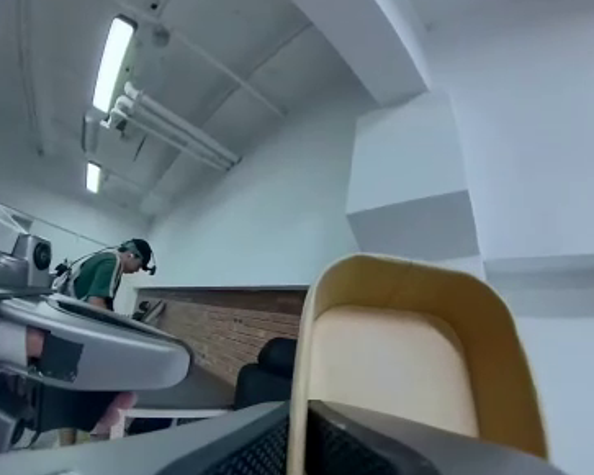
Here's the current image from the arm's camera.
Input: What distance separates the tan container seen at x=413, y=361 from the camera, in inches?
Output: about 5.3 in
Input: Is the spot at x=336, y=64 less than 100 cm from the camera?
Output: no
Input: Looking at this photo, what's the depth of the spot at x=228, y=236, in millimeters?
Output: about 2005 mm
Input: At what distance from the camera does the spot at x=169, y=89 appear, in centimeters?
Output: about 225.6 cm
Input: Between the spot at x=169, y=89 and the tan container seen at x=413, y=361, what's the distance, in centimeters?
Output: about 300.1 cm
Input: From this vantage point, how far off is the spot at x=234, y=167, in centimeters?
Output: about 253.8 cm
